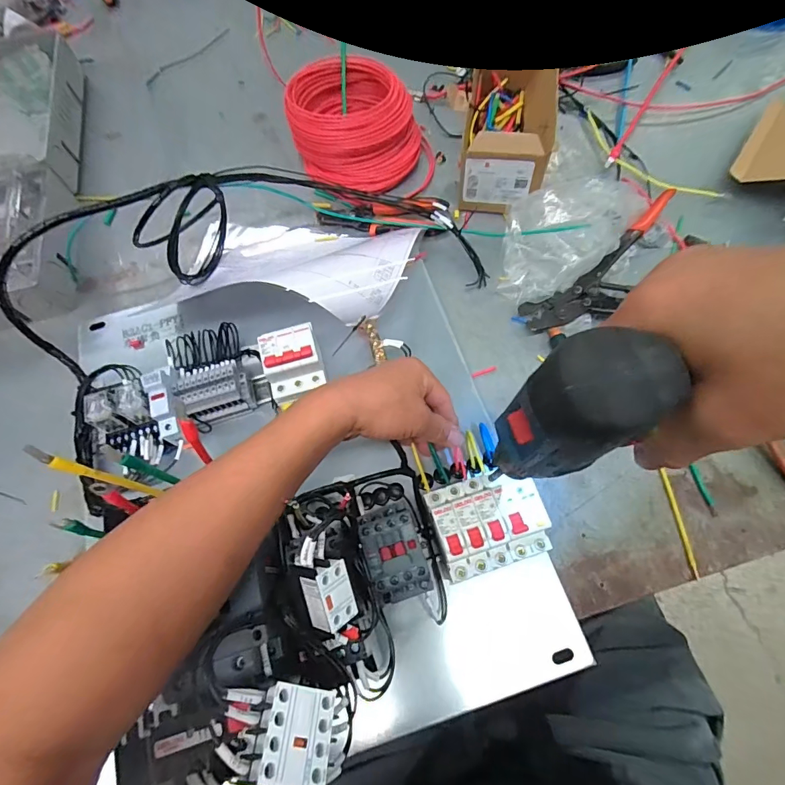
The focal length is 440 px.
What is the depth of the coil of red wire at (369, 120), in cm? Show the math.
Edge pixels: (289, 128), (421, 129)
Actual span ≈ 18.6 cm
Span in the image = √((421 - 289)² + (129 - 128)²) = 132 px
Distance = focal length × actual span / span in the image = 440 × 18.6 / 132 = 62.0 cm
